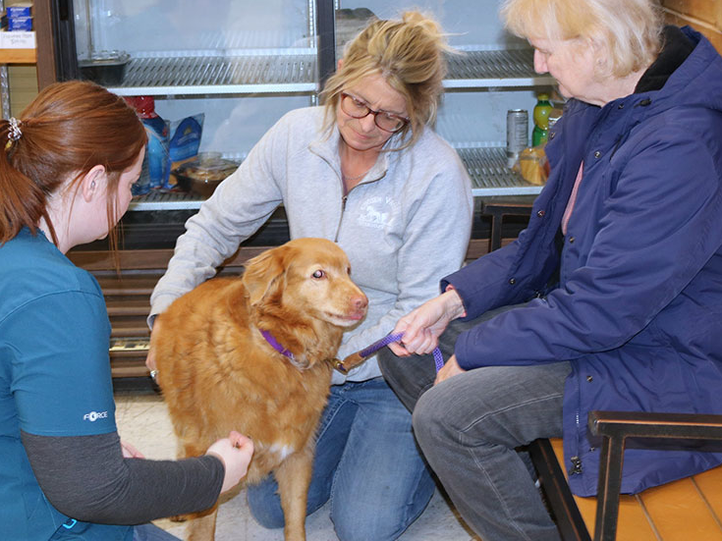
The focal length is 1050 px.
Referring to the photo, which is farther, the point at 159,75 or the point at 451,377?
the point at 159,75

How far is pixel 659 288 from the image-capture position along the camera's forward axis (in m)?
2.10

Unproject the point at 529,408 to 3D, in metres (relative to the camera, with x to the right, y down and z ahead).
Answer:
(0.37, 0.30, 2.30)

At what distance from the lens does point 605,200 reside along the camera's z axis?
2217mm

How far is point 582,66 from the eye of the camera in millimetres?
2295

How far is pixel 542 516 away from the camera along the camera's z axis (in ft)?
7.98

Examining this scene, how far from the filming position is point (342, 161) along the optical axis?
302 cm

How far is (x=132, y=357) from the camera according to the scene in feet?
12.9

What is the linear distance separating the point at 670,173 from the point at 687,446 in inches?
23.3

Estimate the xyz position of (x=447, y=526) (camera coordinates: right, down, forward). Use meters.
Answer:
(0.26, 0.77, 3.16)

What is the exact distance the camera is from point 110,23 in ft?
14.7

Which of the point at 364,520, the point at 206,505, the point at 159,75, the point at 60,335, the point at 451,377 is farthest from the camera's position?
the point at 159,75

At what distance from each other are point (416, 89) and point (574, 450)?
3.66 ft

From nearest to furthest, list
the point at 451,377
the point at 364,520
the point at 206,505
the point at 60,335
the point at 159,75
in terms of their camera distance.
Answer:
the point at 60,335 < the point at 206,505 < the point at 451,377 < the point at 364,520 < the point at 159,75

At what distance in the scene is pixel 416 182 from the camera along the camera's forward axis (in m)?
2.94

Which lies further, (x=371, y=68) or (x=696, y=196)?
(x=371, y=68)

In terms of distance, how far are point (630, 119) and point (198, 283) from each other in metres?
1.37

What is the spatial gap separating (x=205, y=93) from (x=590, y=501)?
243cm

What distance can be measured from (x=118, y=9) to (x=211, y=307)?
214 cm

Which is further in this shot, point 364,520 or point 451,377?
point 364,520

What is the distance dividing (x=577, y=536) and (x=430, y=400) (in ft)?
1.62

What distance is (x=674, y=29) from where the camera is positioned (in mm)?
2299

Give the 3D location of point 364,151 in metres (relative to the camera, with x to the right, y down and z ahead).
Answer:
(0.01, -0.34, 2.98)
